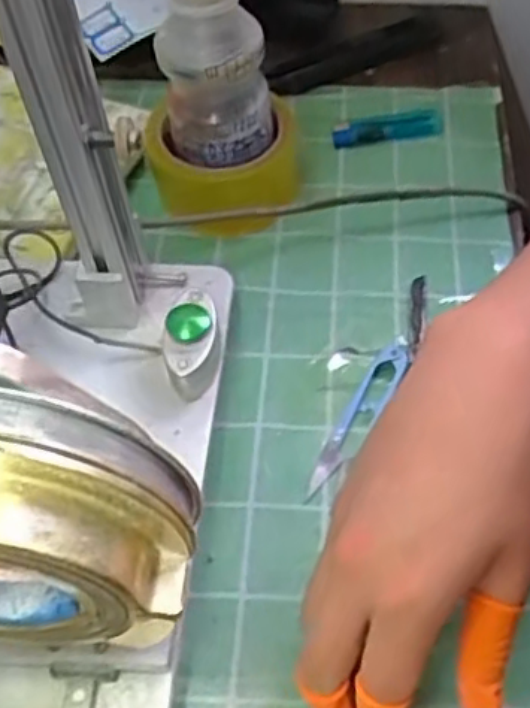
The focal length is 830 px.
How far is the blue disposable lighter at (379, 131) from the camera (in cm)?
59.8
